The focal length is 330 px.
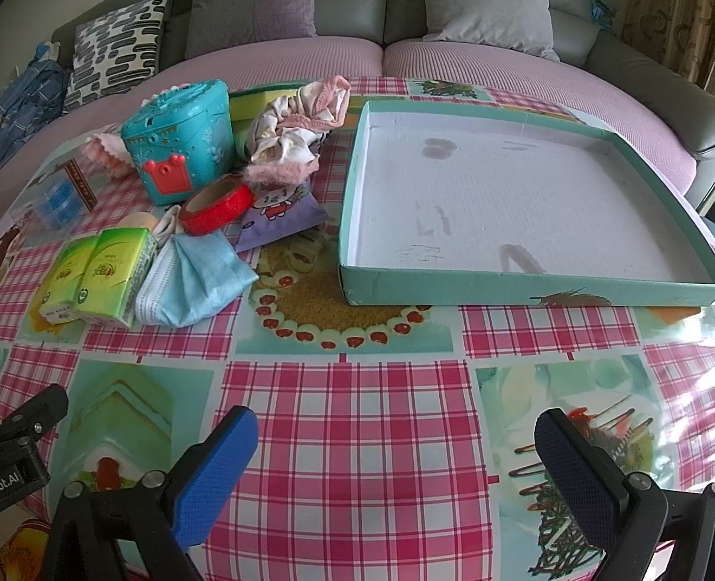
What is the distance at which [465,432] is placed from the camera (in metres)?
0.13

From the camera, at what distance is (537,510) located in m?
0.10

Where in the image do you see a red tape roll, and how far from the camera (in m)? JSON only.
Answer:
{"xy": [218, 203], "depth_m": 0.201}

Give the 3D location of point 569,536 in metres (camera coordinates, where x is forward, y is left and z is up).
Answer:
(0.091, -0.088, -0.105)

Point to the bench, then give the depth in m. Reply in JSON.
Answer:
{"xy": [356, 450], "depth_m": 0.127}

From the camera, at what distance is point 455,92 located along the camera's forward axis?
0.39m

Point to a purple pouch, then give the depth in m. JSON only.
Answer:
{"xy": [280, 211], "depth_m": 0.206}

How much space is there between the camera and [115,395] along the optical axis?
0.15 metres

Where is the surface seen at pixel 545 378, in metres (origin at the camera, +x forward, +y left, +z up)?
(0.143, -0.093, -0.043)

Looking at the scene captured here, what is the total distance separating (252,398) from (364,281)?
0.253 feet

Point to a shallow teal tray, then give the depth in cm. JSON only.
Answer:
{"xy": [529, 287], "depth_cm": 15.4}

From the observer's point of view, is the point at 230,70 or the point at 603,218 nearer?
the point at 603,218

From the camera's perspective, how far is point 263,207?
21.1 centimetres

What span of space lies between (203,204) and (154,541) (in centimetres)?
23.1

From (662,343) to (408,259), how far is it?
7.08 inches

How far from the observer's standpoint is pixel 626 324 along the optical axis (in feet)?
0.52

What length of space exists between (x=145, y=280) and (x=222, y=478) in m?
0.14

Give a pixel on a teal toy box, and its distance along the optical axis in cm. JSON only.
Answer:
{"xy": [180, 147], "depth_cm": 20.4}

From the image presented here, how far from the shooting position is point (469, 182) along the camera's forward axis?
24.1 centimetres

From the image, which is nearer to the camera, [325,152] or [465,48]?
[325,152]

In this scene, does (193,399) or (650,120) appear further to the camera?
(650,120)

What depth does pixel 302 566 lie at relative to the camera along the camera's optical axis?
0.10 meters
